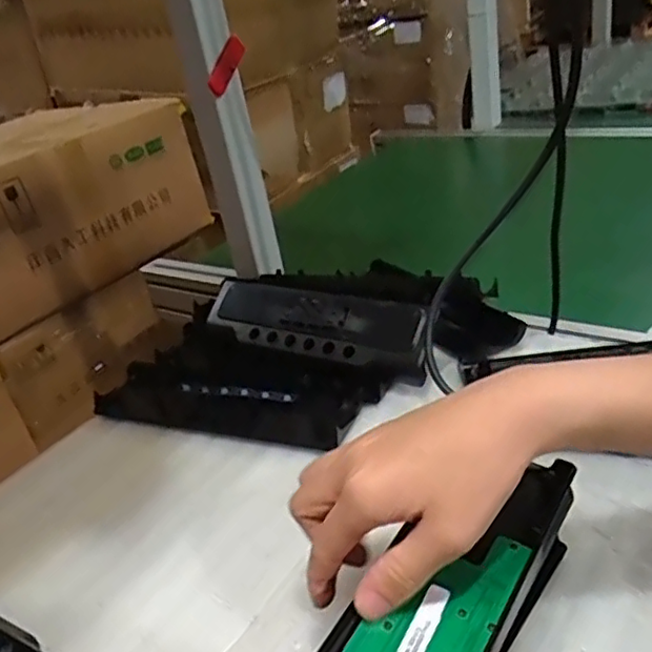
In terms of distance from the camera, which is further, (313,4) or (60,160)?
(313,4)

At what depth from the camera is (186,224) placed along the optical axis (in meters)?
1.314

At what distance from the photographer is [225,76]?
614 millimetres

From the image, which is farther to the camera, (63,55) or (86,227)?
(63,55)

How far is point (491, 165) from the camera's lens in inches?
51.55

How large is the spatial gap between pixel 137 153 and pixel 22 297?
33.3cm

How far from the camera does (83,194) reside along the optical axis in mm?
1130

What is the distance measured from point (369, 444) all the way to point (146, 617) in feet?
0.665

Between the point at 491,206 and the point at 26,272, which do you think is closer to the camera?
the point at 26,272

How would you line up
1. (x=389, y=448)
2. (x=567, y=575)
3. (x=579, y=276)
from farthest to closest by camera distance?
1. (x=579, y=276)
2. (x=567, y=575)
3. (x=389, y=448)

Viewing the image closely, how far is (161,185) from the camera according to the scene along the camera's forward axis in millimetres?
1247

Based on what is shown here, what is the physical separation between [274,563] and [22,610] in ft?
0.536

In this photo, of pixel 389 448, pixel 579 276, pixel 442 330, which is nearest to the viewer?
pixel 389 448

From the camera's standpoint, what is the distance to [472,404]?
0.956 ft

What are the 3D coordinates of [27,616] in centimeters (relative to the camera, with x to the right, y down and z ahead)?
(-18.8, 18.3, 41.0)

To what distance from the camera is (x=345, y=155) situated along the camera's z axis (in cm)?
180.5

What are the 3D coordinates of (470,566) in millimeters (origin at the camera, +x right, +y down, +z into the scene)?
(70, 117, 316)

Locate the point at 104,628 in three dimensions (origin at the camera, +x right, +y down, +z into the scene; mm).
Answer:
(-137, 187, 401)

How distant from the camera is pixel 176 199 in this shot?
1278 mm

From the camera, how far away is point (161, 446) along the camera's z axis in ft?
1.815

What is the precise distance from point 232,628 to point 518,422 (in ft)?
0.725

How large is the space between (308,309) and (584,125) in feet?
2.656

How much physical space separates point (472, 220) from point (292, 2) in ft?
2.109
